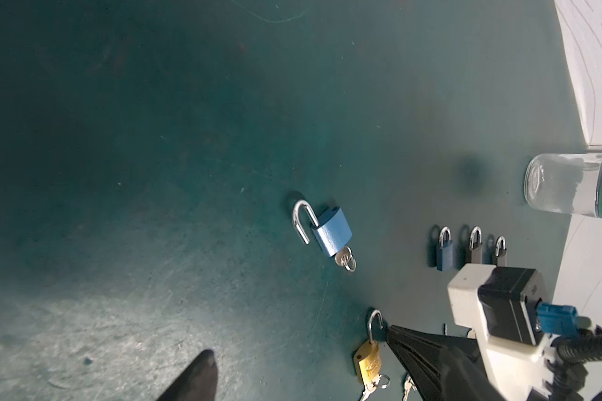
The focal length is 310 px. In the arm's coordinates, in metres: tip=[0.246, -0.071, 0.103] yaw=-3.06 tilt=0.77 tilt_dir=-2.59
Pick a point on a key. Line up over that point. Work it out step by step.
Key: pixel (345, 258)
Going straight down, the gripper lands at: (204, 273)
Offset right in the picture ≈ 0.101 m
Offset up in the picture ≈ -0.014 m (as if seen from straight overhead; perspective puts the point's pixel above the landing spot)
Picture right, in the arm's axes = (cos(yaw), sin(yaw)) = (cos(-3.06), sin(-3.06)) = (-0.997, -0.082)
Picture up, in the arm's axes = (-sin(yaw), cos(yaw)) = (0.082, -0.997)
Move = offset right × picture right + offset up × picture up = 0.101 × (-0.997, -0.082) + (-0.014) × (0.082, -0.997) = (-0.102, 0.006) m
Goal = tip + move = (0.246, -0.071) + (-0.102, 0.006) = (0.144, -0.065) m
Distance to move = √((-0.102)² + 0.006²) = 0.102 m
Lined up before moving (within 0.02 m)? 0.102 ≥ 0.02, so no
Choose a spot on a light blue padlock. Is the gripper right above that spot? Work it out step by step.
Light blue padlock: pixel (333, 233)
Going straight down, the gripper lands at: (204, 273)
Offset right in the picture ≈ 0.084 m
Offset up in the picture ≈ 0.008 m
Picture right, in the arm's axes = (cos(yaw), sin(yaw)) = (cos(-3.06), sin(-3.06)) = (-0.997, -0.082)
Picture up, in the arm's axes = (-sin(yaw), cos(yaw)) = (0.082, -0.997)
Move = offset right × picture right + offset up × picture up = 0.084 × (-0.997, -0.082) + 0.008 × (0.082, -0.997) = (-0.083, -0.015) m
Goal = tip + move = (0.246, -0.071) + (-0.083, -0.015) = (0.163, -0.086) m
Distance to move = √((-0.083)² + (-0.015)²) = 0.084 m
Lined up (within 0.02 m)? 0.084 ≥ 0.02, so no
